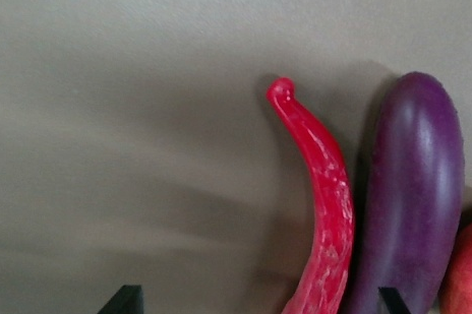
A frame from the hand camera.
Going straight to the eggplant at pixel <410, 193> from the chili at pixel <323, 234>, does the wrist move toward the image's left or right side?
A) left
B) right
B)
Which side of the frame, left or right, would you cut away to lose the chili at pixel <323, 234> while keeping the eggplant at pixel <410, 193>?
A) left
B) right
A)
